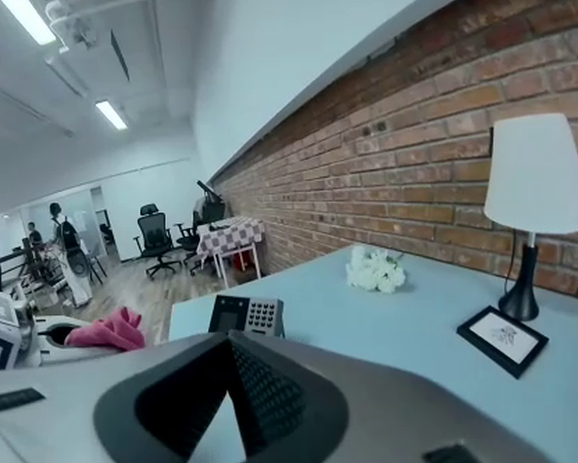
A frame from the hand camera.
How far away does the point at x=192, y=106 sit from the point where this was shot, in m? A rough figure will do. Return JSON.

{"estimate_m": 3.2}

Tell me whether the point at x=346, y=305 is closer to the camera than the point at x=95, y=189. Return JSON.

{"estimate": true}

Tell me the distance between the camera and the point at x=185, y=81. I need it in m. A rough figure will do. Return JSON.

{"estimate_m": 2.6}

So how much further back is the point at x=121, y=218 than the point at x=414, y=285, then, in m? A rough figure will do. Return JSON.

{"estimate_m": 3.0}

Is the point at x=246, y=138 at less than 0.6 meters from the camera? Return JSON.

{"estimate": false}

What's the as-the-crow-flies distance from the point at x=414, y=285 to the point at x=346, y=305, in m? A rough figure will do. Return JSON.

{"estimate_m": 0.2}

